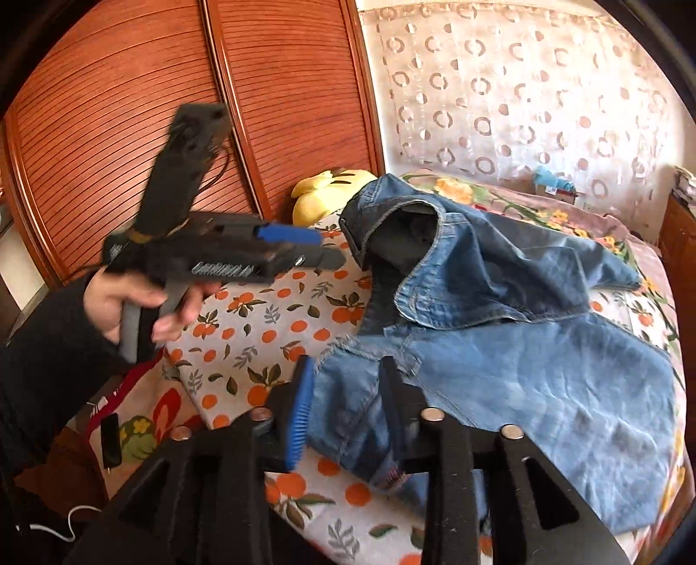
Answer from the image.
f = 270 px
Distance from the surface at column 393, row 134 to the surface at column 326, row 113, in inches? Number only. 42.1
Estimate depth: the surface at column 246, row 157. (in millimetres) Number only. 800
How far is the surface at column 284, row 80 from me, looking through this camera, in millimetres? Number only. 775
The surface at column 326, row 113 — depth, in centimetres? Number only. 101.7
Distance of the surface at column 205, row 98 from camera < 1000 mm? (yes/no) Yes.
